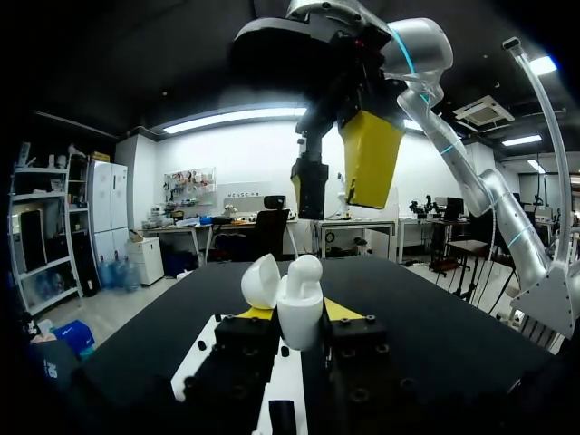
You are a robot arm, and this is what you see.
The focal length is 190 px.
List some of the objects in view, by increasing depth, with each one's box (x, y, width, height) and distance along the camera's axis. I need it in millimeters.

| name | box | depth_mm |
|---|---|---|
| white drawer cabinet | [127, 237, 37, 48] | 1887 |
| computer monitor | [443, 197, 21, 24] | 2077 |
| black office chair | [252, 209, 38, 51] | 2149 |

